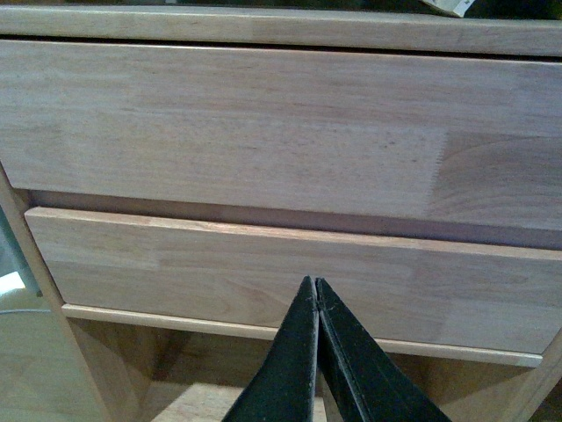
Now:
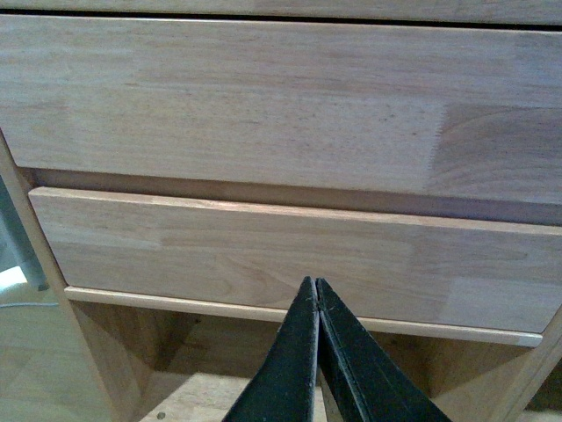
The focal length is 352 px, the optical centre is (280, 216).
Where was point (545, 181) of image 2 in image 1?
[547, 208]
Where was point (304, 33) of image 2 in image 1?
[303, 62]
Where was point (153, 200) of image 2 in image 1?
[150, 222]
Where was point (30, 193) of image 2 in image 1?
[26, 214]
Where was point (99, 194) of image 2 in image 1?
[96, 215]
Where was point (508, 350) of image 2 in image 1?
[508, 368]
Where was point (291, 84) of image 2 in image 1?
[290, 111]
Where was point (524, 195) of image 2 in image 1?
[525, 221]
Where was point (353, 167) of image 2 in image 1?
[352, 192]
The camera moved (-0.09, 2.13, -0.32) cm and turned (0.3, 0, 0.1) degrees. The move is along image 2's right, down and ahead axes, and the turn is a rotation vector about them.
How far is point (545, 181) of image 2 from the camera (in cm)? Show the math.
Same point in image 1: (547, 208)
Lens distortion: small
Corrected for the turn = (547, 208) rotated by (-0.3, 0, -0.1) degrees = (547, 209)
Disparity in y = 209 − 181 = 28 px
Pixels from centre = 209 − 216 = -7 px
Depth = (focal length × move down − pixels from centre × move ahead) / disparity = (352 × 2.13 − (-7) × (-0.32)) / 28 = (749.76 − 2.24) / 28 = 747.52 / 28 = 26.7 cm
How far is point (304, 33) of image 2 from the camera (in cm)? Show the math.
Same point in image 1: (303, 62)
Lens distortion: small
Corrected for the turn = (303, 62) rotated by (-0.3, 0, -0.1) degrees = (303, 64)
Disparity in y = 64 − 33 = 31 px
Pixels from centre = 64 − 216 = -152 px
Depth = (focal length × move down − pixels from centre × move ahead) / disparity = (352 × 2.13 − (-152) × (-0.32)) / 31 = (749.76 − 48.64) / 31 = 701.12 / 31 = 22.6 cm
